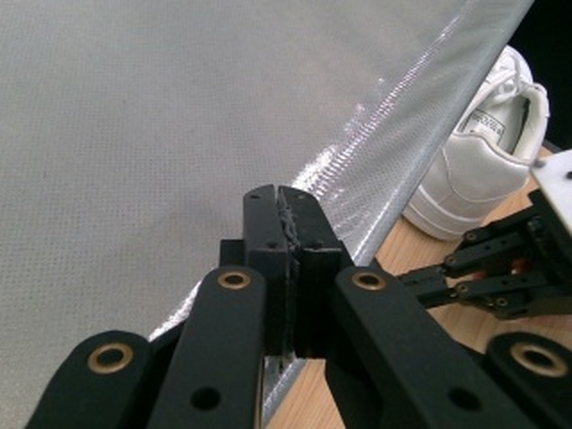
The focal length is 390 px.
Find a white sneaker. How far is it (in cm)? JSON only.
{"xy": [478, 172], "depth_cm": 29.5}
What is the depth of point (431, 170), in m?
0.322
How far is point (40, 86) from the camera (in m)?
0.139
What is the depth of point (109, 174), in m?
0.118
